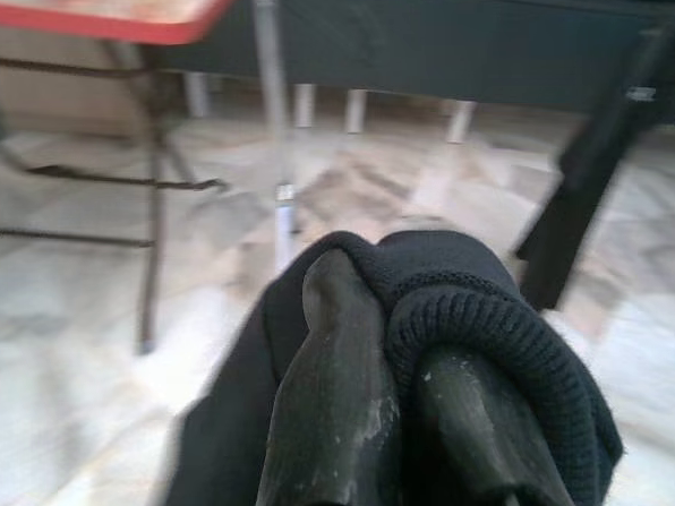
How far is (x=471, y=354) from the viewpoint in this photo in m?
0.061

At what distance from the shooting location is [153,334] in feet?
3.196

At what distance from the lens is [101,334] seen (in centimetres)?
96.3

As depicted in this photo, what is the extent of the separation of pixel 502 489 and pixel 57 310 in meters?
1.138

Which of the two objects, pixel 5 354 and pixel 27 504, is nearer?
pixel 27 504

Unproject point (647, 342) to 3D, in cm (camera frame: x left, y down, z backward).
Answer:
(-74.3, 21.5, -105.3)

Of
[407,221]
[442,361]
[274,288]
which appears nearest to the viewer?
[442,361]

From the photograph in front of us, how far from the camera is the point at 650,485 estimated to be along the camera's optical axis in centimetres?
81.5

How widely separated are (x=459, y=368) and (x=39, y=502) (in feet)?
3.058

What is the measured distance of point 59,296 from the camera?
1.027 meters

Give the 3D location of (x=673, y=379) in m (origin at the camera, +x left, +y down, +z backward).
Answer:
(-0.751, 0.284, -0.979)

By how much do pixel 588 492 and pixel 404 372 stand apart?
3.2 centimetres

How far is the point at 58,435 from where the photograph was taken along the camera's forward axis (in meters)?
0.813

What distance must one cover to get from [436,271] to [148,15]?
1.464 feet

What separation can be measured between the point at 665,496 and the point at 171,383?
0.957 metres

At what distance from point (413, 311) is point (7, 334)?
3.736 ft

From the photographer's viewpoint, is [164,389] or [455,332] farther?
[164,389]

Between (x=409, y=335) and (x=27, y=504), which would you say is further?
(x=27, y=504)

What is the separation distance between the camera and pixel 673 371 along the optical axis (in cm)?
99.5

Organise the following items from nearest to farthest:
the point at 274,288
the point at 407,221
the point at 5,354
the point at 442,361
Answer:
the point at 442,361, the point at 274,288, the point at 5,354, the point at 407,221

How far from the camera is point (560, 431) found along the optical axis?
0.197 feet

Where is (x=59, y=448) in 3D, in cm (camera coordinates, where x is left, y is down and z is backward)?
(49.2, 34.7, -79.6)

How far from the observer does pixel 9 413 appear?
0.834 metres
